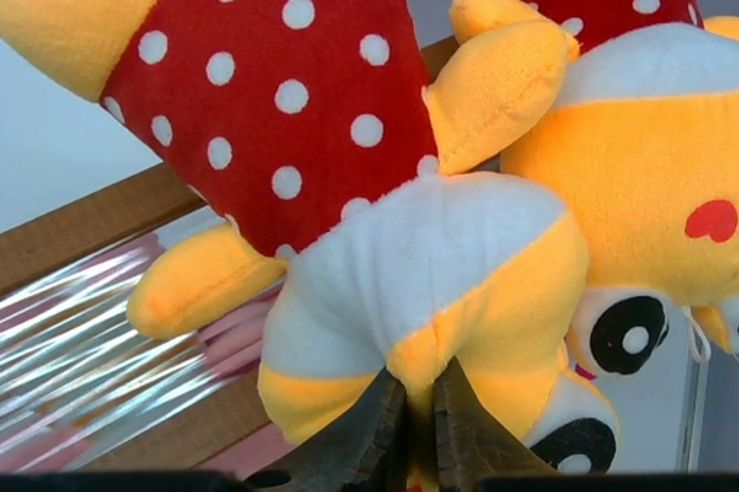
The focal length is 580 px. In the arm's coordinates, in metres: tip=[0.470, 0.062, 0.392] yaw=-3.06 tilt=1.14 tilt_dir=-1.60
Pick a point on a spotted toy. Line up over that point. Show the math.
Spotted toy: at (399, 276)
Where the gripper would land: (424, 368)
Gap right in the image ≈ -0.010 m
Gap up in the image ≈ 0.017 m
Image right, in the arm's axes = (cos(yaw), sin(yaw)) = (cos(-3.06), sin(-3.06)) = (-0.997, -0.082)
Image up, in the arm's axes = (-sin(yaw), cos(yaw)) = (0.082, -0.997)
Move = gap right × image right + gap up × image up = -0.010 × (-0.997, -0.082) + 0.017 × (0.082, -0.997) = (0.011, -0.016) m
Target = tip + move = (0.470, 0.062) + (0.011, -0.016) = (0.481, 0.046) m
Length of the move = √(0.011² + (-0.016)²) = 0.019 m
Already lined up (within 0.02 m)? 0.019 < 0.02, so yes
